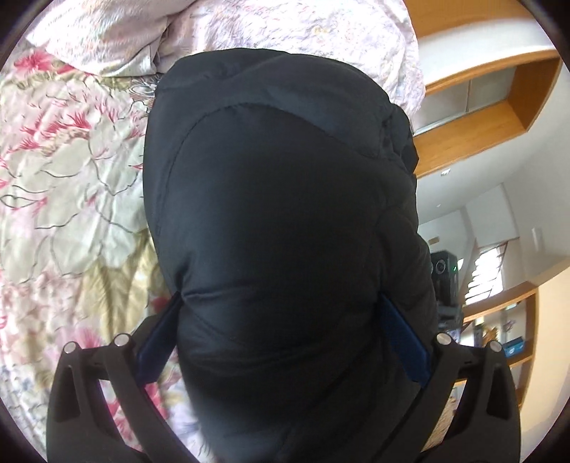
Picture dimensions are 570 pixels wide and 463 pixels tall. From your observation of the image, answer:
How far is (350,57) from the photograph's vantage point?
21.1cm

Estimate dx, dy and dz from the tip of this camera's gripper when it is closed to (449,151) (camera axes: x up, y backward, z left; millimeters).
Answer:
(624, -1018, -1185)

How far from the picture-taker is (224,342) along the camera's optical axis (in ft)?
0.261

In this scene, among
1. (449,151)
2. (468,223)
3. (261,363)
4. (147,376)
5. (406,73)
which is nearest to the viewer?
(147,376)

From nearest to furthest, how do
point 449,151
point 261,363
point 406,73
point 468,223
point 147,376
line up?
point 147,376 → point 261,363 → point 406,73 → point 449,151 → point 468,223

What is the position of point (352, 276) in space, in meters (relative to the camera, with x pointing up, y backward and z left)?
(-0.019, -0.092, -0.030)

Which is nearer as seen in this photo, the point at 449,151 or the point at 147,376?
the point at 147,376

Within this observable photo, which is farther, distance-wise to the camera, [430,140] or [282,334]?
[430,140]

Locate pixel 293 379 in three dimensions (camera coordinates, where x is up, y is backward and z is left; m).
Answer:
(-0.059, -0.075, -0.004)

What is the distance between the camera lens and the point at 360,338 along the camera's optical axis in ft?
0.302

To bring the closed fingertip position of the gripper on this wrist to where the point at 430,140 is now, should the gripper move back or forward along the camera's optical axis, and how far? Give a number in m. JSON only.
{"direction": "forward", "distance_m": 1.096}

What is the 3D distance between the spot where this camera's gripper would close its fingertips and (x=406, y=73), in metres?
0.490

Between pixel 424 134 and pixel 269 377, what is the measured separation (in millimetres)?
1769

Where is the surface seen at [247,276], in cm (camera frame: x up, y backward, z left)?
(-1.6, -7.9, 1.3)

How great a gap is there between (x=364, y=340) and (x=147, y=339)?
3.79 inches

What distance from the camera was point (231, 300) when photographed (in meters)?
0.079

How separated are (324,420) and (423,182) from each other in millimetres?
1783

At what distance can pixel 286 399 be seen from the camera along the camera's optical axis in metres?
0.070

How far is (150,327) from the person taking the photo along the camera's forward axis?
7.3cm

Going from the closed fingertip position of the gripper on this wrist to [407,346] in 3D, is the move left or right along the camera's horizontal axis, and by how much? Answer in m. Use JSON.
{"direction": "right", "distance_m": 0.051}

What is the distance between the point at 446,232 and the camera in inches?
107.59

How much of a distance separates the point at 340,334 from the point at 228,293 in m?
0.053

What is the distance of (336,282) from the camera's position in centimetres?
8.8

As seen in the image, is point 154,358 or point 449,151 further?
point 449,151

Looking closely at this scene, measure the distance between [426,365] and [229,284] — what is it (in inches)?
3.16

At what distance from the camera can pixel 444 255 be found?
0.243 metres

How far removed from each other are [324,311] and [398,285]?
5.0 centimetres
